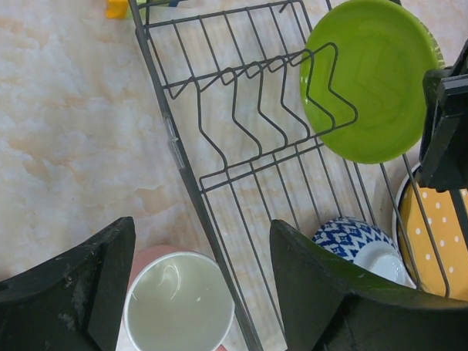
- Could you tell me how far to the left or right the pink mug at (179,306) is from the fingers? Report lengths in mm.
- left 19 millimetres
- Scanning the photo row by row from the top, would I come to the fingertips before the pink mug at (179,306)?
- yes
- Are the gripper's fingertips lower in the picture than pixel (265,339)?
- no
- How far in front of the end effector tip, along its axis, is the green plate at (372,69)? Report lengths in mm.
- 196 millimetres
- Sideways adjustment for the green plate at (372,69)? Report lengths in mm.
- right 159 millimetres
